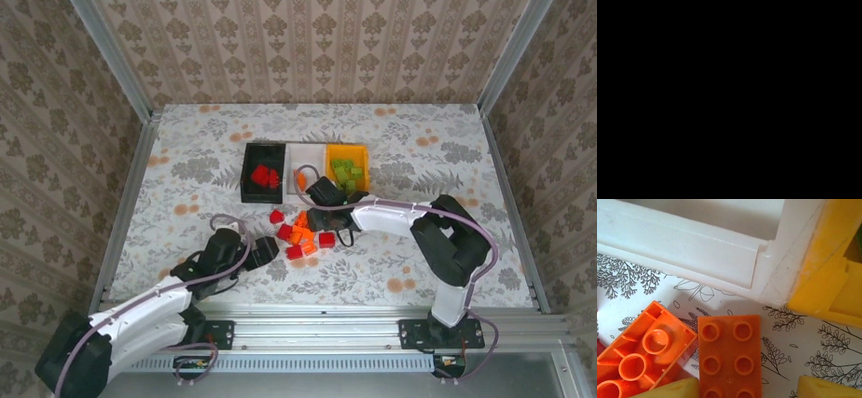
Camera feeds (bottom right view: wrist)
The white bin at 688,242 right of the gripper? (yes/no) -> no
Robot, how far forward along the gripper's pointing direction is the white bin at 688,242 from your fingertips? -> 1.1 centimetres
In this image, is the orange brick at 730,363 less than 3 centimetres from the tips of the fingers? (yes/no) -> yes
